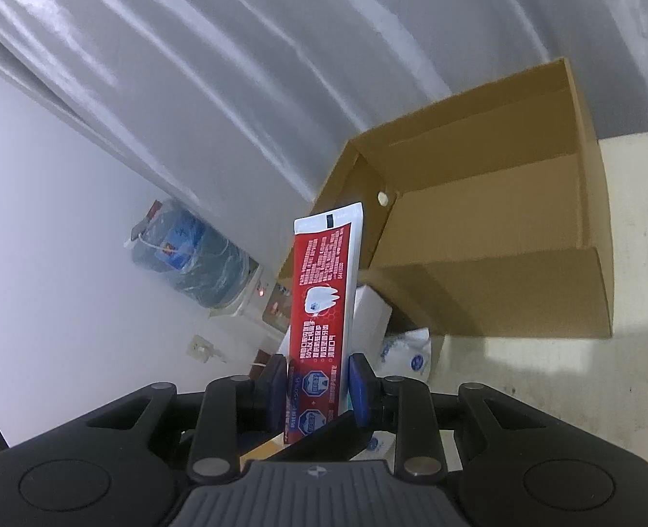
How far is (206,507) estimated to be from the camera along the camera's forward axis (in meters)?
0.044

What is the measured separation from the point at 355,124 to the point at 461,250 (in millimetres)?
373

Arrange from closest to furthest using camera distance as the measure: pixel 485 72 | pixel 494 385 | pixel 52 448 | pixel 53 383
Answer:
1. pixel 52 448
2. pixel 494 385
3. pixel 485 72
4. pixel 53 383

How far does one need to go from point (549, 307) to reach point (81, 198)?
4.040 feet

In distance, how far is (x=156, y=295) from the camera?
1163 mm

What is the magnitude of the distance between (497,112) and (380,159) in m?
0.168

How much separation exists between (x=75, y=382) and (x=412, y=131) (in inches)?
49.15

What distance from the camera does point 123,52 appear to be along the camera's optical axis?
543mm

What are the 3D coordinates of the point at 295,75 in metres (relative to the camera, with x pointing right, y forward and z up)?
(-0.049, 0.573, 0.331)

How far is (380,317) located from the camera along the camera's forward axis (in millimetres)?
261

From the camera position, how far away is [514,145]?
32.3cm

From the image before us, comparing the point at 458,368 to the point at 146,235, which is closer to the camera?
the point at 458,368

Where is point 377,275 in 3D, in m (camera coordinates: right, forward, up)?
(0.036, 0.240, -0.008)

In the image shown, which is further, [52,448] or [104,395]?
[104,395]

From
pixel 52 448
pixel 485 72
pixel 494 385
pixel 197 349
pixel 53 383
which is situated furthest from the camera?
pixel 197 349

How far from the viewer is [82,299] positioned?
100.1 cm

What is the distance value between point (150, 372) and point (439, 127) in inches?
48.03

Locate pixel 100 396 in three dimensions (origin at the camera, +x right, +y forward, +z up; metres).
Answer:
(-0.783, 1.030, -0.460)

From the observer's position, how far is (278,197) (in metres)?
0.750

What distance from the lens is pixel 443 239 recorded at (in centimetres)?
36.6

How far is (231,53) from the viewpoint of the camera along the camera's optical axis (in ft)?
1.767

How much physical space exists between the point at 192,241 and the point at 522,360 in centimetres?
102.5

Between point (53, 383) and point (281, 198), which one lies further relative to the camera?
point (53, 383)
